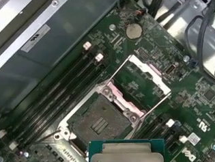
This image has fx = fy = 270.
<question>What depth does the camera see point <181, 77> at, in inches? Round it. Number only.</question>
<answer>13</answer>
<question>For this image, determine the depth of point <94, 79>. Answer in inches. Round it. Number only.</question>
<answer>13</answer>
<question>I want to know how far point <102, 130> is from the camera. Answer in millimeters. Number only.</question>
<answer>333</answer>
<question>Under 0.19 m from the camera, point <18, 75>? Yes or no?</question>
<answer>no</answer>
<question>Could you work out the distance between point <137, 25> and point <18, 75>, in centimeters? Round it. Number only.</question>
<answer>16</answer>
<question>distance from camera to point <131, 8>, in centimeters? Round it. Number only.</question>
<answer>34</answer>
